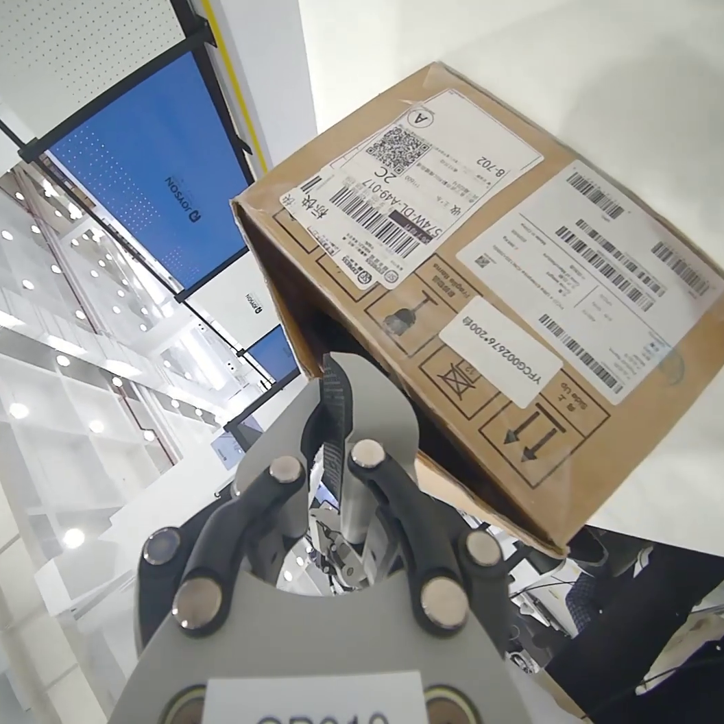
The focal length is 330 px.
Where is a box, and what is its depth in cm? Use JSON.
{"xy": [546, 325], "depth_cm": 14.8}
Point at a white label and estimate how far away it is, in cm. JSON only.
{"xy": [384, 204], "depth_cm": 17.4}
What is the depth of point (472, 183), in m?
0.17
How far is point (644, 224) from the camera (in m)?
0.15
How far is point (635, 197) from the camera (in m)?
0.16
